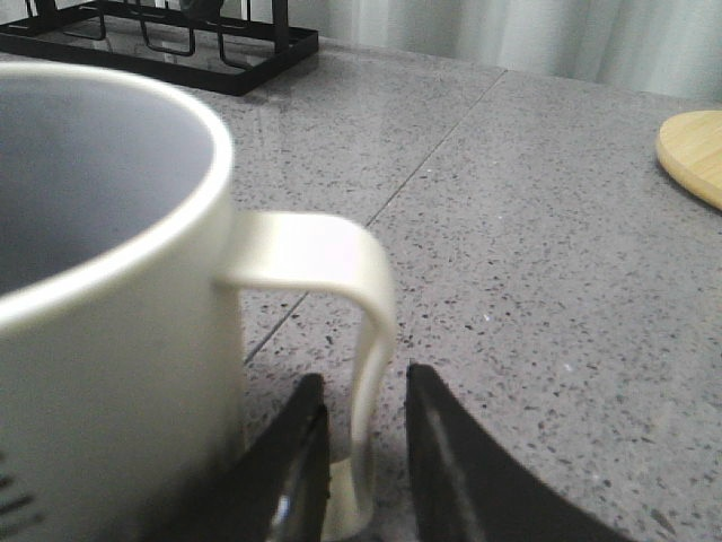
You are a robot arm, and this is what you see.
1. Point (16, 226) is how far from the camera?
Roughly 11.1 cm from the viewpoint.
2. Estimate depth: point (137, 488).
Somewhere near 7.2 cm.
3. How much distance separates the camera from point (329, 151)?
Depth: 30.4 cm.
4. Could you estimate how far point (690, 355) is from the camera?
The depth is 18.6 cm.
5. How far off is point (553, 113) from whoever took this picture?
Roughly 36.7 cm.
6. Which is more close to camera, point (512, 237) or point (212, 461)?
Point (212, 461), it seems.
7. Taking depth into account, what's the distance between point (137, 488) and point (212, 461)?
Roughly 1.6 cm.
